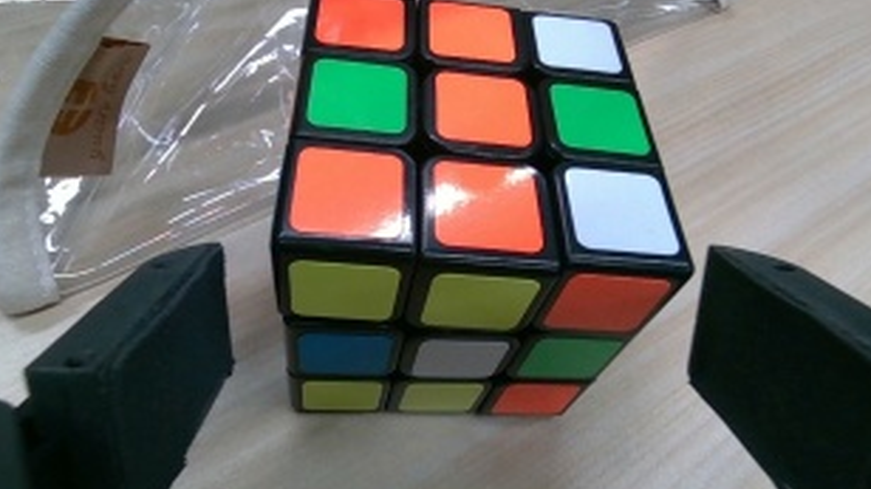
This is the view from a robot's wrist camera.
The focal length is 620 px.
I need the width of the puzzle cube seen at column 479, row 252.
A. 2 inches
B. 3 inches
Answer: A. 2 inches
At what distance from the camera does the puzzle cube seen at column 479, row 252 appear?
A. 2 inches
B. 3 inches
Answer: B. 3 inches
